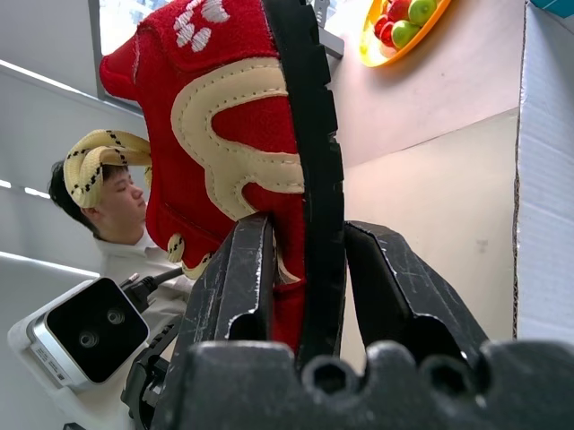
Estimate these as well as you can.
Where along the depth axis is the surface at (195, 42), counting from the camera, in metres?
0.091m
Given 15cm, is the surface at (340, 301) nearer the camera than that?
yes
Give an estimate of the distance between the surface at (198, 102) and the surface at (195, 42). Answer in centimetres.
1.5cm
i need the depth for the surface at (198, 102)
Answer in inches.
3.7in
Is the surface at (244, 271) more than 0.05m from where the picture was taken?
yes
